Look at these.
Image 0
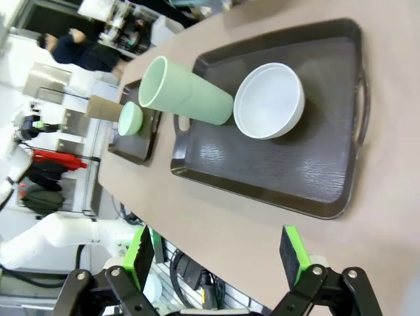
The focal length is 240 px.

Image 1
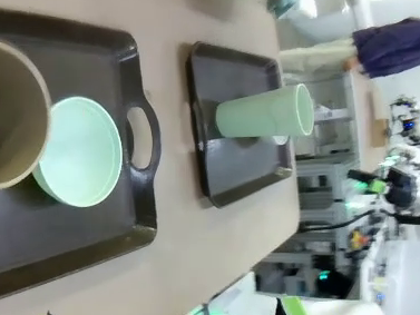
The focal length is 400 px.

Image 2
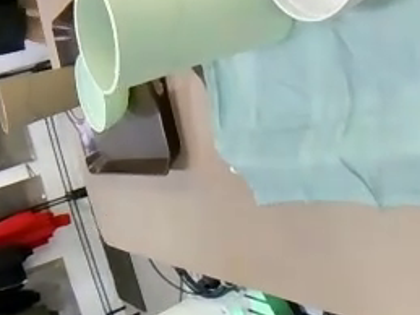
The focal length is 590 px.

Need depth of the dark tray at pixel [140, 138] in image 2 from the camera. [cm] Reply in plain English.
86.7 cm.
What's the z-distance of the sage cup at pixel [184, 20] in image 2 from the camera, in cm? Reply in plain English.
It's 42.1 cm away.
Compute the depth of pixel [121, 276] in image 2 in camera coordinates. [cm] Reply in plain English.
Roughly 447.0 cm.
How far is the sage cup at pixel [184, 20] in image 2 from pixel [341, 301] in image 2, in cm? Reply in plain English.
My estimate is 29.7 cm.
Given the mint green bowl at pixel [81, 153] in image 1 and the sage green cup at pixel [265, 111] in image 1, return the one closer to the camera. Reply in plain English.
The mint green bowl is the nearer one.
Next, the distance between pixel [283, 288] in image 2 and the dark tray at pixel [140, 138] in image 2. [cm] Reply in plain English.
I'd say 34.4 cm.
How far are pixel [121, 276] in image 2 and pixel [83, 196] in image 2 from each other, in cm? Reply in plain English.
The distance is about 68.4 cm.
